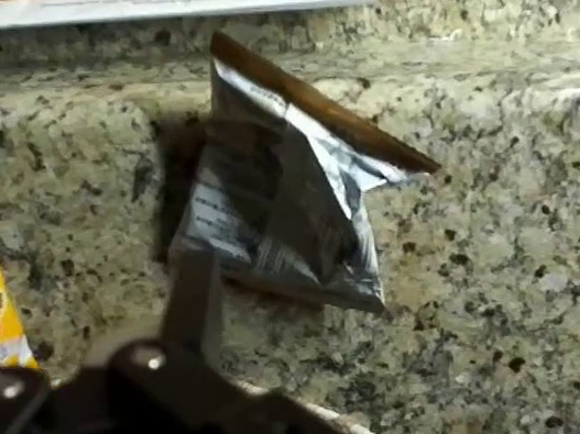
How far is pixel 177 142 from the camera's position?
316 mm

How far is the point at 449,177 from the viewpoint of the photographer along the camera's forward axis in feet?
1.065

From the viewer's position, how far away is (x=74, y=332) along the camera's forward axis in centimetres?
35.2

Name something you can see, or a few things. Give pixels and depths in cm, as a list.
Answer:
- silver wrapper (282, 201): 29.8 cm

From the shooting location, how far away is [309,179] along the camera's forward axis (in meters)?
0.284

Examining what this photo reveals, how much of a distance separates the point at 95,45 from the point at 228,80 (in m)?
0.160

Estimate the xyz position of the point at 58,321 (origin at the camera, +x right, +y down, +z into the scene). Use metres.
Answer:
(-0.100, 0.045, 0.349)

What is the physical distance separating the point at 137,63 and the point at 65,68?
35mm

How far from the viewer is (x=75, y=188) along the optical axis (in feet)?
1.062

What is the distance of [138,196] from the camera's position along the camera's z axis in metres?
0.326

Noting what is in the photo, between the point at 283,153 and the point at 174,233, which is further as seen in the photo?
the point at 174,233

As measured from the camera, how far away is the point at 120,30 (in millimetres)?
411

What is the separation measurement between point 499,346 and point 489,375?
16 mm

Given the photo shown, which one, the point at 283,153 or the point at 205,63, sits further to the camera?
the point at 205,63

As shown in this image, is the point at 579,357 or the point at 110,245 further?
the point at 579,357

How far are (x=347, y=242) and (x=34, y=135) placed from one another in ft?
0.422

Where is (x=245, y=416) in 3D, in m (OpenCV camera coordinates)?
(-0.005, 0.024, 0.095)

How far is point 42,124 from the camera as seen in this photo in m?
0.313
